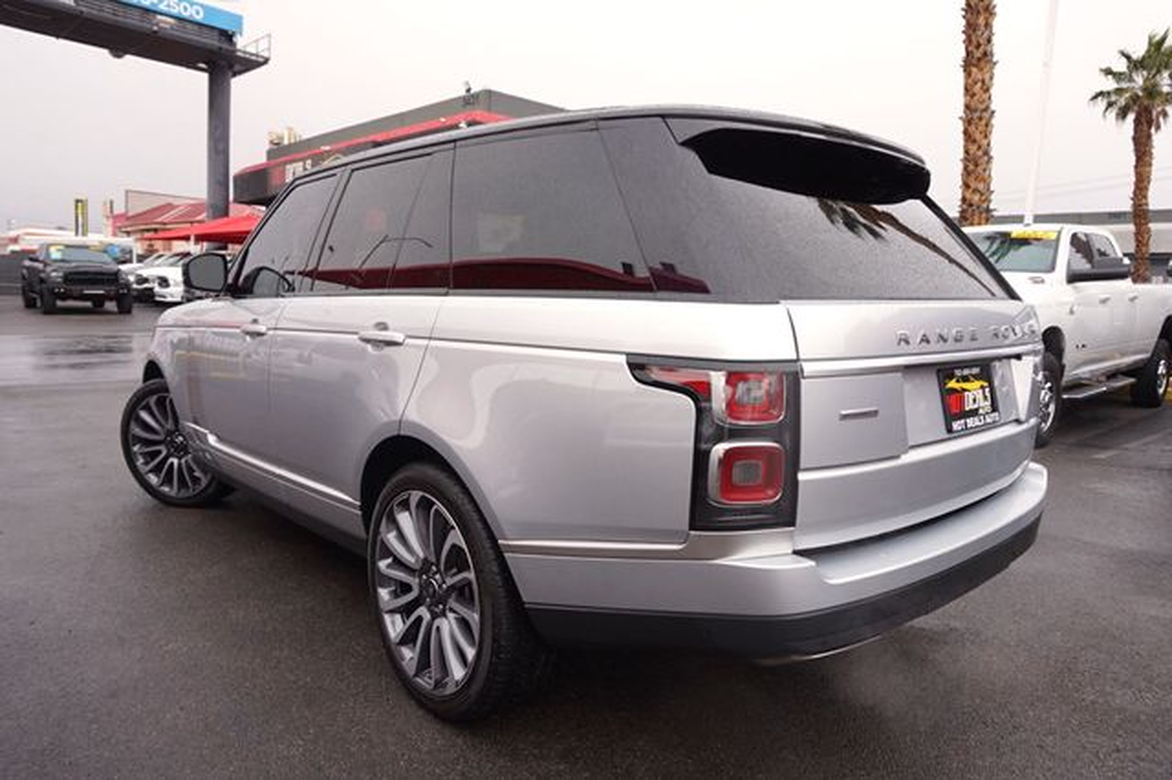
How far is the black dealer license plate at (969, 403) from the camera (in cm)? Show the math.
Edge pixels: (962, 366), (973, 430)
Actual size ≈ 16.6 cm
Size in pixels = sqrt((973 - 962)^2 + (430 - 366)^2) = 65 px
Focal length ≈ 780 px
Depth = focal length * actual size / size in pixels = 780 * 16.6 / 65 = 199.2 cm
